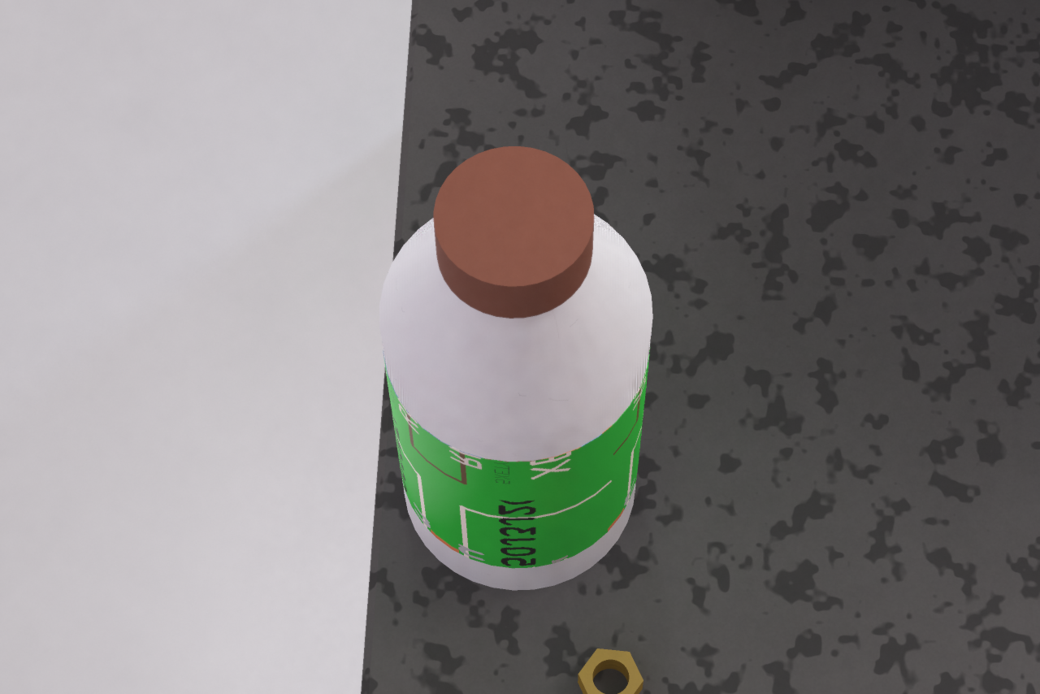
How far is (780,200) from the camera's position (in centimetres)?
55.7

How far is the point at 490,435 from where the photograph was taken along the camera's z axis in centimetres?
43.3

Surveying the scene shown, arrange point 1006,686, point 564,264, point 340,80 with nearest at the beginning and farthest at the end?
point 564,264
point 1006,686
point 340,80

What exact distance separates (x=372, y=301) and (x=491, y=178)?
105.1 centimetres

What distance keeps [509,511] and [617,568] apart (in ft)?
0.18

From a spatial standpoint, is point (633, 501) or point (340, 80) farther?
point (340, 80)

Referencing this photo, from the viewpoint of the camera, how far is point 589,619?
0.51 meters

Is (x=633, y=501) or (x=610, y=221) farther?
(x=610, y=221)

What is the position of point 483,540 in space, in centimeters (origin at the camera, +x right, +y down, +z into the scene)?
(-0.8, 4.3, 48.6)

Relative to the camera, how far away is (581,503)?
0.47m

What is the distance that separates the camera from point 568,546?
0.49 meters

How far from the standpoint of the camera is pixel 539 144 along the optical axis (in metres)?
0.56

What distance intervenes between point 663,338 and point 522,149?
13.5 cm

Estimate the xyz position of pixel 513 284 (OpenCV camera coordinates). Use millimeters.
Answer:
(-1, -12, 402)

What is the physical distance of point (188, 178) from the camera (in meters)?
1.50

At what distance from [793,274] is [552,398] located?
138 mm

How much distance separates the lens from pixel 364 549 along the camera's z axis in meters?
1.38
